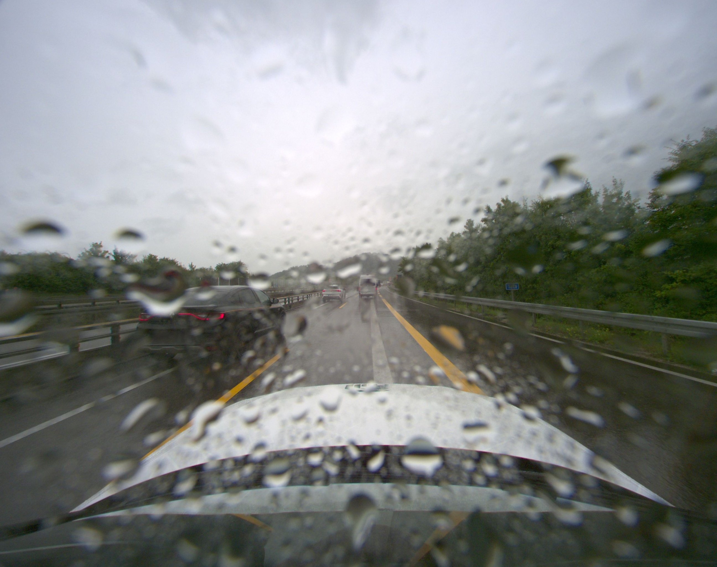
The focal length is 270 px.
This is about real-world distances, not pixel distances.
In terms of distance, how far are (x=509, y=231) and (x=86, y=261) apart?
53747 millimetres

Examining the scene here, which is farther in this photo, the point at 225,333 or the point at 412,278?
the point at 412,278

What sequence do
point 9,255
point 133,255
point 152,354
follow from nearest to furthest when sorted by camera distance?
point 152,354 < point 9,255 < point 133,255

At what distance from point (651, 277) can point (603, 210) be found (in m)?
4.01

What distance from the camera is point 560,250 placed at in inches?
522

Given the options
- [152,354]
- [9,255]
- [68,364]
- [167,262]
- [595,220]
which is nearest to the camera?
[152,354]

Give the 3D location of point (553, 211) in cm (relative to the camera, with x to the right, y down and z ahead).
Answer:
(985, -363, 1390)

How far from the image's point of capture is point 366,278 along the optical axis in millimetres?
28325

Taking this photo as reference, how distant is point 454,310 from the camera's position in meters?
15.8

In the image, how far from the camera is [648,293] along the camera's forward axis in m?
9.32

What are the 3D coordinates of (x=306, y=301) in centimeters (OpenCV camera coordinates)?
(-460, 153, 2156)

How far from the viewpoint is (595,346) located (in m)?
6.54

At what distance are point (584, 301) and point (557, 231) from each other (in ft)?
12.4

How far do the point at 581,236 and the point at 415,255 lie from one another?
1848 inches

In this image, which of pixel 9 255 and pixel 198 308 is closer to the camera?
pixel 198 308

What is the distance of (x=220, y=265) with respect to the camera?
252 ft

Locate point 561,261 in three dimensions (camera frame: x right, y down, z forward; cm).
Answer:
(964, -98, 1308)

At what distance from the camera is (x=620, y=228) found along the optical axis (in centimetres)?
1118

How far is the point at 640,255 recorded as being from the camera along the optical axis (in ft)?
31.0

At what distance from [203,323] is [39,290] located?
43.1 m

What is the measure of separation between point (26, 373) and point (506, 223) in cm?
1900

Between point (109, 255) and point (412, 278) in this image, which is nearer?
point (109, 255)

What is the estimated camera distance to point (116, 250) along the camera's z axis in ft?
138
